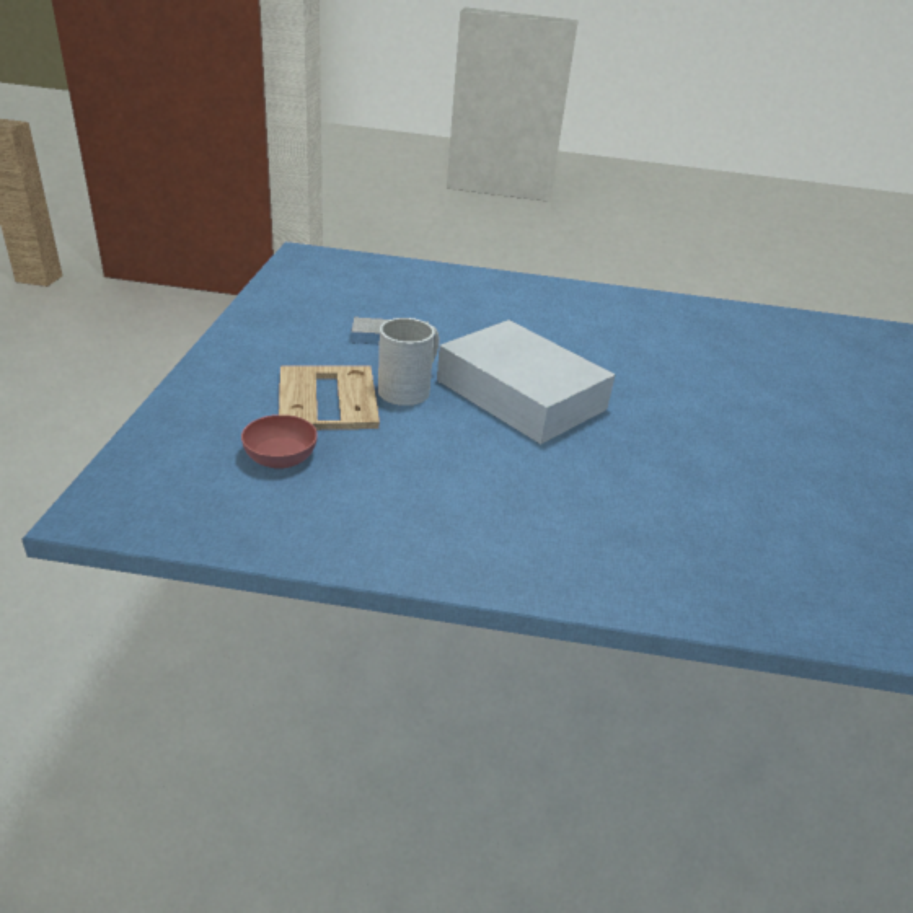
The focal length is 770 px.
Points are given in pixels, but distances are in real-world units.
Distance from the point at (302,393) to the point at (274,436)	10 cm
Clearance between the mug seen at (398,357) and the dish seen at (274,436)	14 cm
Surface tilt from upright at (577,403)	1°
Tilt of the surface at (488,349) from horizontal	0°
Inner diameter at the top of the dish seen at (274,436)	9 cm
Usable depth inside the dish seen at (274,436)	3 cm
